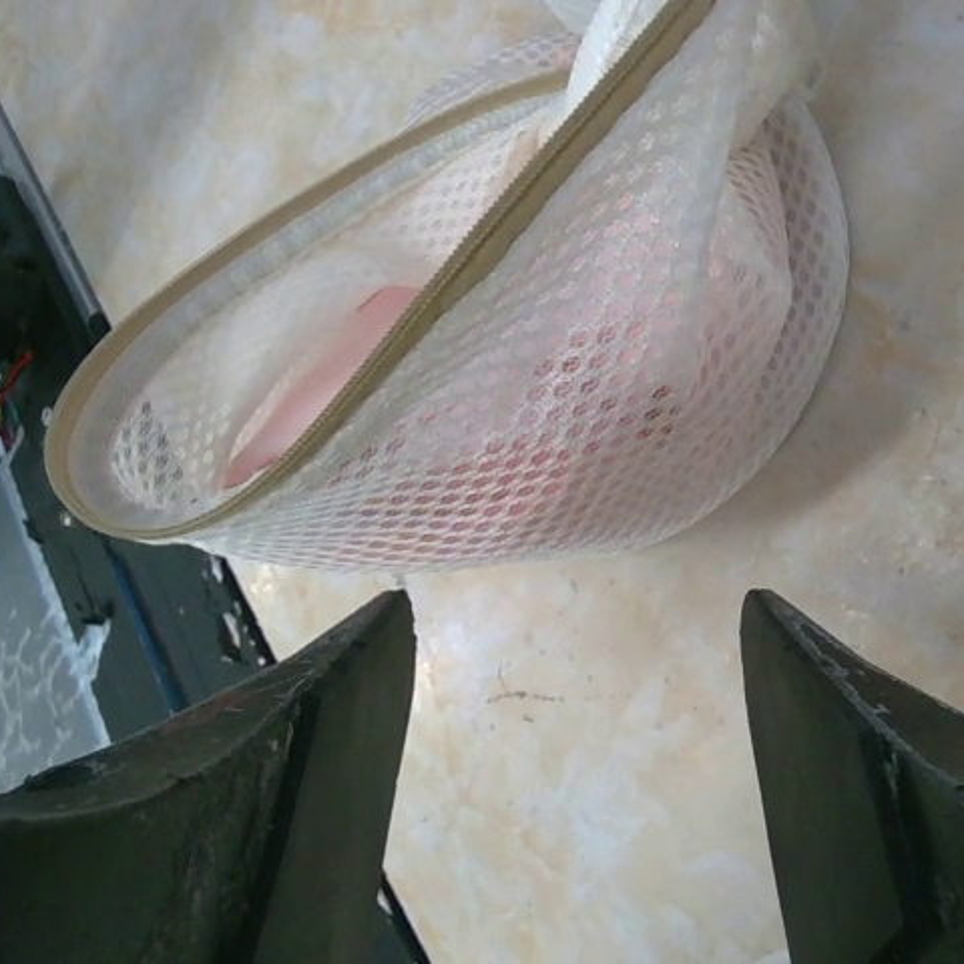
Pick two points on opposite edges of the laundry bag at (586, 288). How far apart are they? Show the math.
True span ≈ 16.5 cm
Edge pixels: (229, 553), (813, 120)
Apparent span = √((813 − 229)² + (553 − 120)²) = 727 px
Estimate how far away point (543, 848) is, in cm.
27.6
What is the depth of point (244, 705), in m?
0.092
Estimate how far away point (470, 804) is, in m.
0.294
